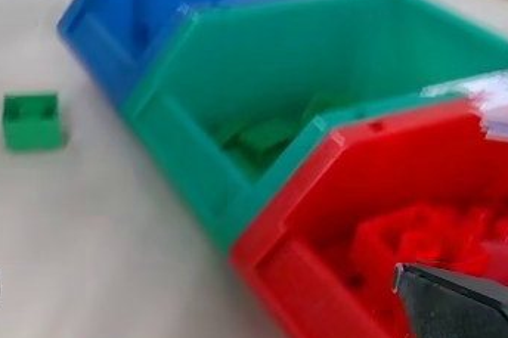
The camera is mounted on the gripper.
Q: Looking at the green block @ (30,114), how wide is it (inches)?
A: ~1.2 inches
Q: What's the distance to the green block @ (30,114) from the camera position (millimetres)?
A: ~332 millimetres
